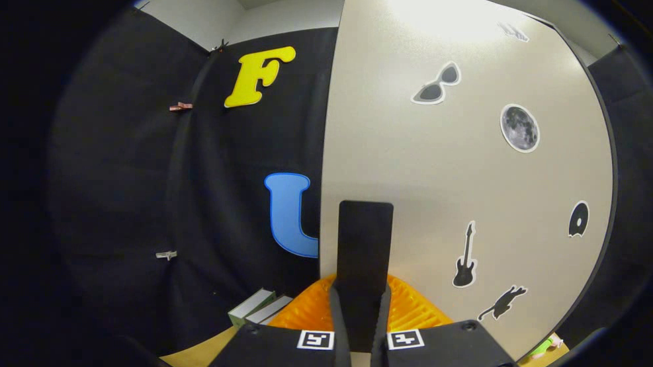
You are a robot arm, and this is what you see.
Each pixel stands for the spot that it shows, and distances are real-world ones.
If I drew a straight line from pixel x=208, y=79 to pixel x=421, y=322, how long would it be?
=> 1167 millimeters.
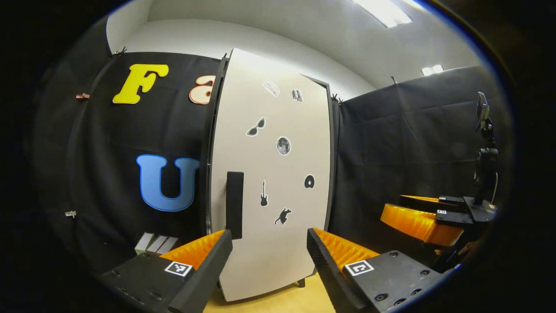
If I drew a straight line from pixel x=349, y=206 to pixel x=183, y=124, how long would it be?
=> 1209 millimeters.
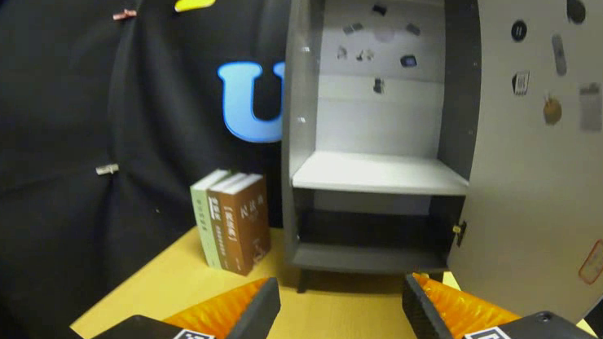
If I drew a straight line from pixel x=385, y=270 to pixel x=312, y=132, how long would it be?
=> 416 millimeters.
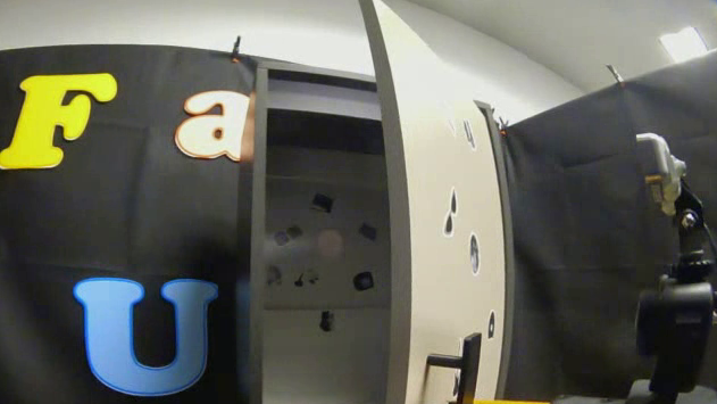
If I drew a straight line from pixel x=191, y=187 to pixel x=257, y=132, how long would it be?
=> 425 millimeters.
